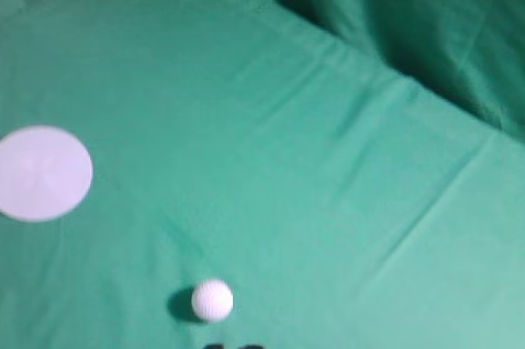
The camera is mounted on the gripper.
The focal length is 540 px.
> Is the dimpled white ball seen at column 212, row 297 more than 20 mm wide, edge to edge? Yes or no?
Yes.
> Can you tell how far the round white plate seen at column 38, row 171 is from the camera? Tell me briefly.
About 630 mm.
